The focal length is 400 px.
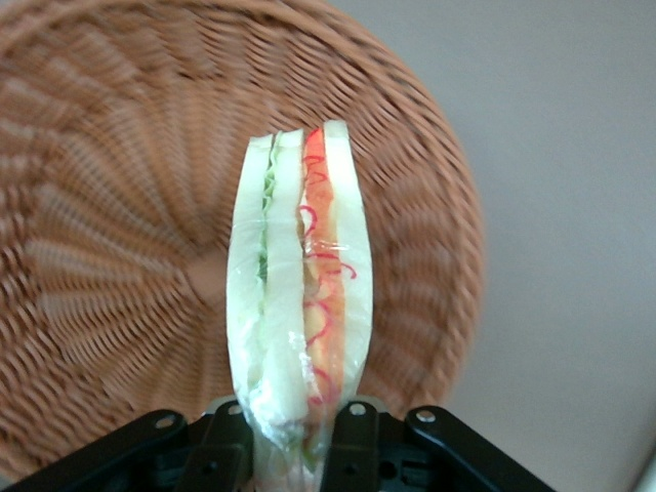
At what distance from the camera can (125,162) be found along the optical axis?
0.739 feet

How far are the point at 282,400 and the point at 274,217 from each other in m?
0.069

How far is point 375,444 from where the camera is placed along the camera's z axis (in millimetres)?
99

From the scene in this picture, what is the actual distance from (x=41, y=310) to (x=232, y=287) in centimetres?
17.2

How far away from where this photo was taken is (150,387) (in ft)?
0.821

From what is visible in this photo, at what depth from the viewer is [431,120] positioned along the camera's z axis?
0.190m

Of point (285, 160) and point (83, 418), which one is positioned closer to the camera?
point (285, 160)

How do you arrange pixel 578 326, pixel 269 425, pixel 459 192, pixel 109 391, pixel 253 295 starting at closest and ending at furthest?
pixel 269 425 → pixel 253 295 → pixel 459 192 → pixel 109 391 → pixel 578 326

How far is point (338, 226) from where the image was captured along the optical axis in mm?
151

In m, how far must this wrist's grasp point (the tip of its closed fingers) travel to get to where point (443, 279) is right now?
0.100

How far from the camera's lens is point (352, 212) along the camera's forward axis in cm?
15.5

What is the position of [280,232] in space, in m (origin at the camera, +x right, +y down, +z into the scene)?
(-0.019, -0.007, 0.151)

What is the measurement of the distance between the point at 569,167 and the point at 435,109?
0.124 metres

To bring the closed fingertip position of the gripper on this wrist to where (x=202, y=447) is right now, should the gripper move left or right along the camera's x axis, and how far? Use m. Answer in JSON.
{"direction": "left", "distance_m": 0.018}

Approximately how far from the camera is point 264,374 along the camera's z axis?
12.0 centimetres

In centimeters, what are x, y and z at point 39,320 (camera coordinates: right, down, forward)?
(-17.6, 4.2, 23.9)

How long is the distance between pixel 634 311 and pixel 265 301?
0.920ft

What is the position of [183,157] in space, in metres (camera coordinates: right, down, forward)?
(-0.084, -0.054, 0.228)

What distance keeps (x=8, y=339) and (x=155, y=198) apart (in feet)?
0.382

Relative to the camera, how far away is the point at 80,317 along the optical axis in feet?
0.781

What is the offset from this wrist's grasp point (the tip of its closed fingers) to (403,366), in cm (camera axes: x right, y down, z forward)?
(5.6, 1.6, 7.4)

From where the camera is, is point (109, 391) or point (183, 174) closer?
point (183, 174)

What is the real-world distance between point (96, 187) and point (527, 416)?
0.327 m

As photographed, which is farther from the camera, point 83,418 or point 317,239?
point 83,418

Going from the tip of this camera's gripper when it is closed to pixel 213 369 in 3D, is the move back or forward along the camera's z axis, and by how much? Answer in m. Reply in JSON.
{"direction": "forward", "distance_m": 0.089}

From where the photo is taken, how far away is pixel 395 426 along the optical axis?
0.116 m

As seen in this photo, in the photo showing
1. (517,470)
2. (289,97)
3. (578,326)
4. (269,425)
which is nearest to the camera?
(517,470)
